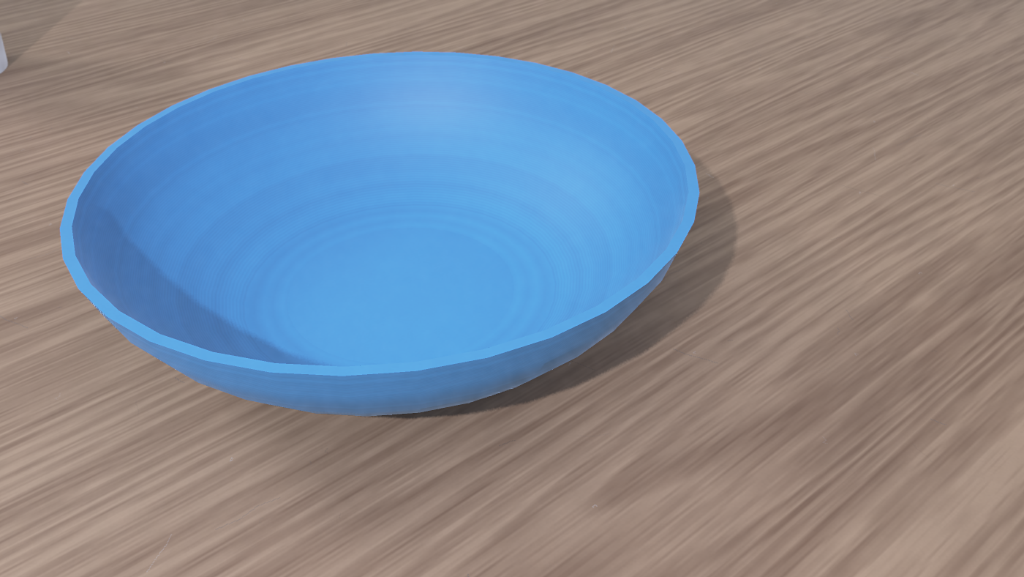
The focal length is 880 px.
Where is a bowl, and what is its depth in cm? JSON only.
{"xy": [381, 228], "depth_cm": 31.6}
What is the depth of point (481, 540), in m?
0.212
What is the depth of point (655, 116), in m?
0.286
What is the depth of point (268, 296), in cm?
28.4
